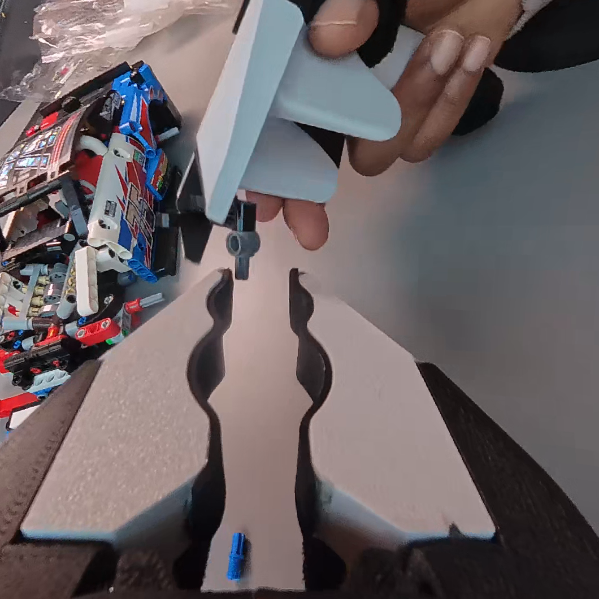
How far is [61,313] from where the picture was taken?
0.236 metres

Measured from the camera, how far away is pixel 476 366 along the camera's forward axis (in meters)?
0.177

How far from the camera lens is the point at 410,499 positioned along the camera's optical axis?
0.069m

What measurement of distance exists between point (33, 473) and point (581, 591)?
78 millimetres

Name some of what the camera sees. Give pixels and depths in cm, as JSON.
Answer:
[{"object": "partly built lego car", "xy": [83, 198], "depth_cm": 25.1}, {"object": "grey connector", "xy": [242, 244], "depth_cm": 13.5}]

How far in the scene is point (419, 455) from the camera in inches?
2.99

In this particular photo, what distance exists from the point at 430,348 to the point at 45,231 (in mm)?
218

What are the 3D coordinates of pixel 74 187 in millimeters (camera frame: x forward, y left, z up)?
(247, 127, 61)

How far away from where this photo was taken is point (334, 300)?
0.383 ft

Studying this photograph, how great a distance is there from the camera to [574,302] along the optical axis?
0.178 meters

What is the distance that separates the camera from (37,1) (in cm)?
54.7

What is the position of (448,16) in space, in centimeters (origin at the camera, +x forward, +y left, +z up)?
(19.7, -5.9, 11.4)

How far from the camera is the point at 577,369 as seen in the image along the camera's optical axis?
165mm
